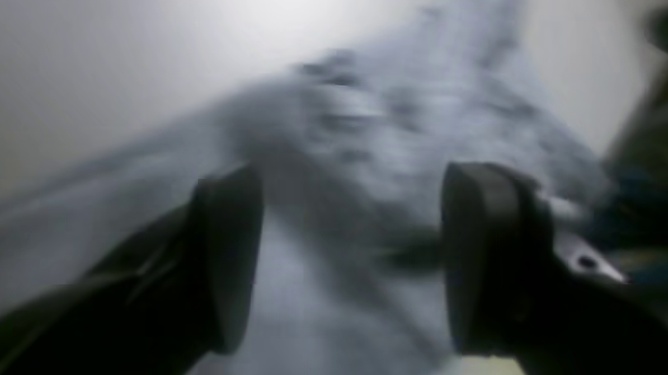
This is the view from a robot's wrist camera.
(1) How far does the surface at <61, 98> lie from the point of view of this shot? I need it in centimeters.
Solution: around 18.1 centimeters
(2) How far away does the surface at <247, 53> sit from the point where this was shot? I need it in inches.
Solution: around 9.0 inches
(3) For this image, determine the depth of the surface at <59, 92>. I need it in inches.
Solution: around 7.1 inches
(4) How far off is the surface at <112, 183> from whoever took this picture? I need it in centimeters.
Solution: around 17.8 centimeters
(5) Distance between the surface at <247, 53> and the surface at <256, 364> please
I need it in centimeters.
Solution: around 14.7 centimeters
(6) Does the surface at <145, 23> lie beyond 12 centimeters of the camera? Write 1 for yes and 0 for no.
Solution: 1
